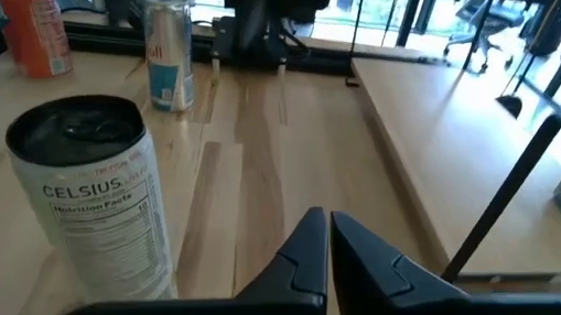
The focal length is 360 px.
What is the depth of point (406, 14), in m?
2.592
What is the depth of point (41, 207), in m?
0.149
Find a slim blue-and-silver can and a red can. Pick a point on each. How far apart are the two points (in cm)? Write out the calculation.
Slim blue-and-silver can: pixel (166, 2), depth ~ 38.4 cm
Red can: pixel (27, 11), depth ~ 41.7 cm
Gap across the image ~ 17.9 cm
Depth gap = 41.7 - 38.4 = 3.3 cm
Straight-line distance = sqrt(gap across the image**2 + depth gap**2) = sqrt(17.9**2 + 3.3**2) = 18.2 cm
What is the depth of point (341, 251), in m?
0.084
